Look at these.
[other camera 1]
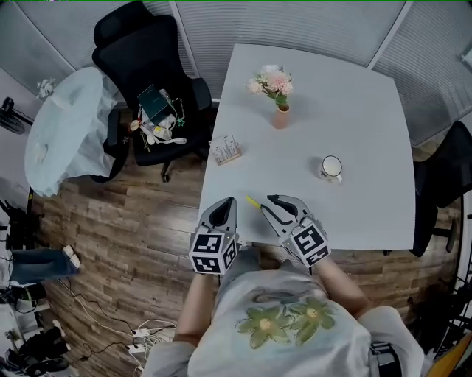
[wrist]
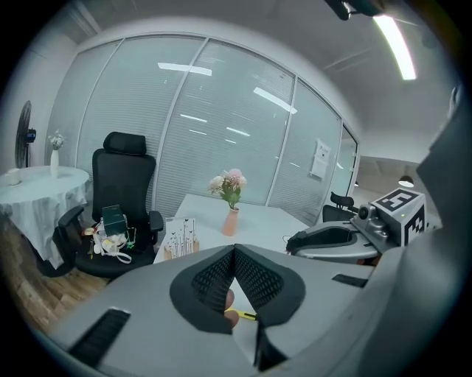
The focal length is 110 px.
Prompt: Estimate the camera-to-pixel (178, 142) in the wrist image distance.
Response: about 83.5 centimetres

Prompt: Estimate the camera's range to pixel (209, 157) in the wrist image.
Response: about 93.6 centimetres

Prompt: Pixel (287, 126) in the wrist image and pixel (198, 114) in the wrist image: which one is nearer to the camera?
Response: pixel (198, 114) in the wrist image

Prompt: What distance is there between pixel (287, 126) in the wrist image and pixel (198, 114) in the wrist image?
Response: about 90.8 centimetres

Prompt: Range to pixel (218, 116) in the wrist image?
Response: about 87.1 centimetres

